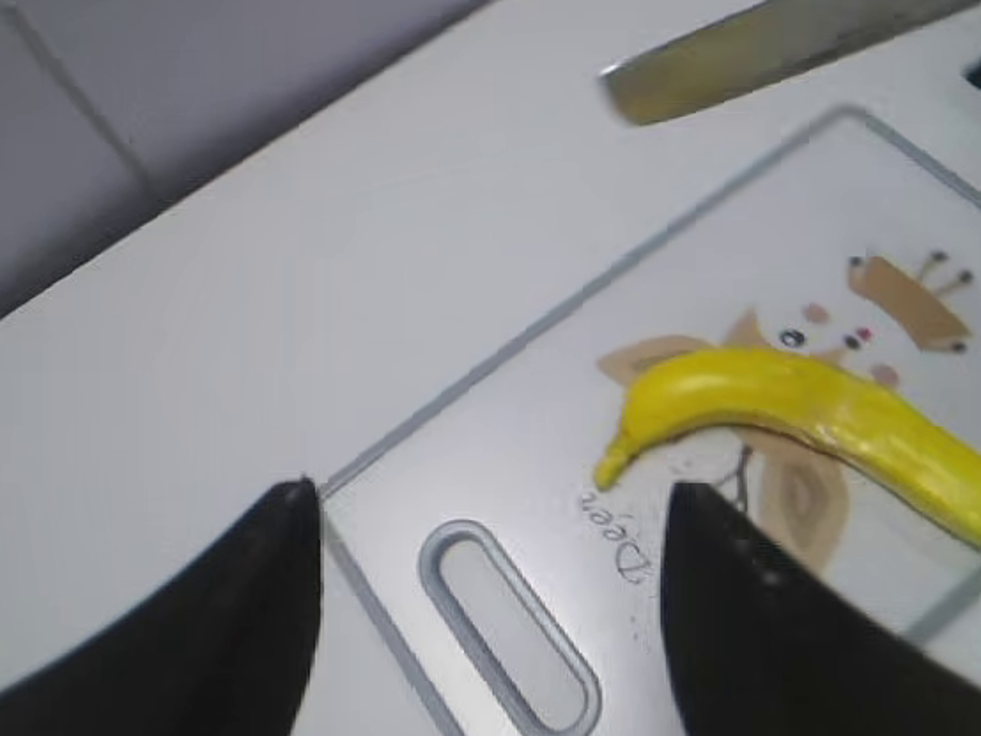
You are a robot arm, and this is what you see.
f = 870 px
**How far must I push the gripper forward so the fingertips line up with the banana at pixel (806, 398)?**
25.8cm.

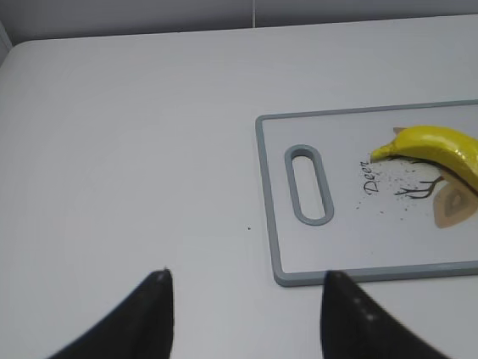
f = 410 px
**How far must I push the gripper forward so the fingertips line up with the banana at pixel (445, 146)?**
32.5cm.

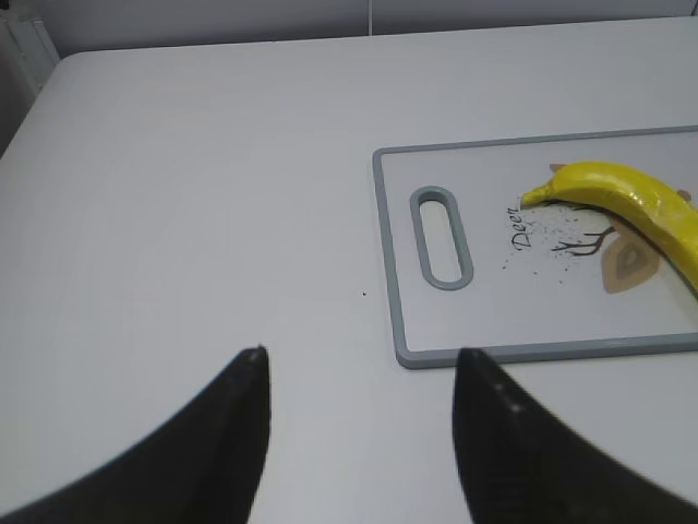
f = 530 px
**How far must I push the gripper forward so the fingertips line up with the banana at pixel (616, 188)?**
32.5cm.

